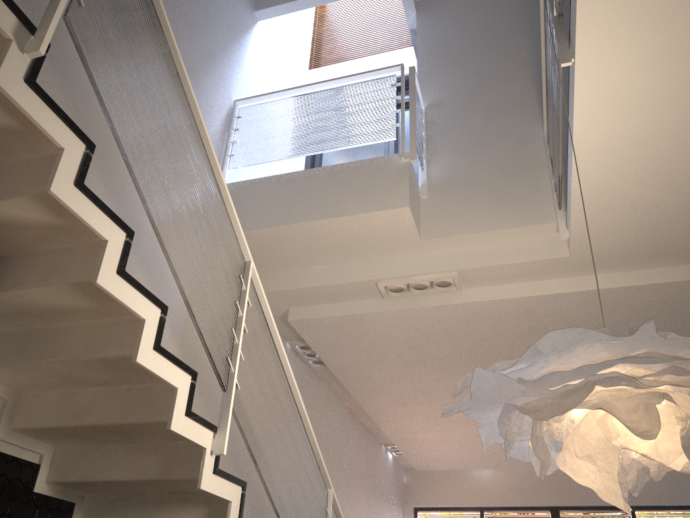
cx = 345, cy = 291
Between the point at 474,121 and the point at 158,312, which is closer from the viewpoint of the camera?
the point at 158,312

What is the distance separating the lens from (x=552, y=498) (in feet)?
31.2

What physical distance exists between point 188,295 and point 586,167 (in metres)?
2.46

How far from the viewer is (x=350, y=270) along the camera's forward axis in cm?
491

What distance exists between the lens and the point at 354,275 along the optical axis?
487cm

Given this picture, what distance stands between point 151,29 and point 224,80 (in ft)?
9.48

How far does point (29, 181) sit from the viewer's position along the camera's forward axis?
2017mm

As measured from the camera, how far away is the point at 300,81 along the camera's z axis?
285 inches

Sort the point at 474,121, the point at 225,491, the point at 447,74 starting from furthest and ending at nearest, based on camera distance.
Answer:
1. the point at 447,74
2. the point at 474,121
3. the point at 225,491

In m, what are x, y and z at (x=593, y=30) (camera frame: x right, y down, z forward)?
(1.14, -1.20, 2.74)

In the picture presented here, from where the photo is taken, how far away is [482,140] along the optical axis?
4.92 metres

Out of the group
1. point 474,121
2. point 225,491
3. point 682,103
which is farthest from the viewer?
point 474,121

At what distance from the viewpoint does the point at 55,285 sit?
2.18m

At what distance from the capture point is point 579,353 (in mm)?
1875

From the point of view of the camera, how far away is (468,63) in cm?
539

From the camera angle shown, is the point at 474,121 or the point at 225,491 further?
the point at 474,121

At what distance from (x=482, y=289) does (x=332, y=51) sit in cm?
434

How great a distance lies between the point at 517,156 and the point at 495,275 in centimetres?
97

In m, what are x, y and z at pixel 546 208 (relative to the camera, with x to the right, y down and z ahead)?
(1.50, -0.62, 4.42)

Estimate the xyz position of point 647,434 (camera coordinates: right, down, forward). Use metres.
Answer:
(0.84, 0.39, 1.65)

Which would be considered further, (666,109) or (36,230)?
(666,109)

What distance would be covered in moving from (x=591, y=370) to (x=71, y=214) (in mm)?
1764

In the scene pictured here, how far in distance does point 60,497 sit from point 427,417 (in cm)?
519
